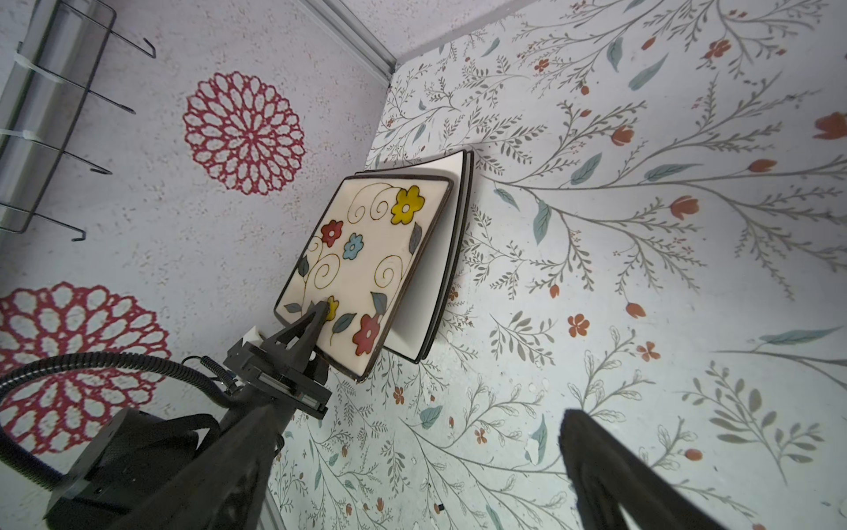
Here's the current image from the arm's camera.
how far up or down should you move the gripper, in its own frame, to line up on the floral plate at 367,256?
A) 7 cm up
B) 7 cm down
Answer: B)
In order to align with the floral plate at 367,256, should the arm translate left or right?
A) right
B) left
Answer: B)
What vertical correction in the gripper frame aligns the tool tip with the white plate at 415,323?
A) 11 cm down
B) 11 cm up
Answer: A)
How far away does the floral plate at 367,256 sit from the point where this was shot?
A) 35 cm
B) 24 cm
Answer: A)
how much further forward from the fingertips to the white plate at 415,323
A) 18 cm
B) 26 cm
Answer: A)
